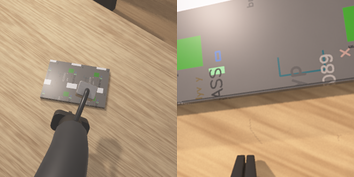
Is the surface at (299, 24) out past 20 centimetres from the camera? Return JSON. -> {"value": false}
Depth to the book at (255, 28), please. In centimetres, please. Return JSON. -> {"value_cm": 13.7}
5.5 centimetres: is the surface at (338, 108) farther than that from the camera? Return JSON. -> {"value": true}
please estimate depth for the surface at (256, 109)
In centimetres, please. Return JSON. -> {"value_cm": 14.5}
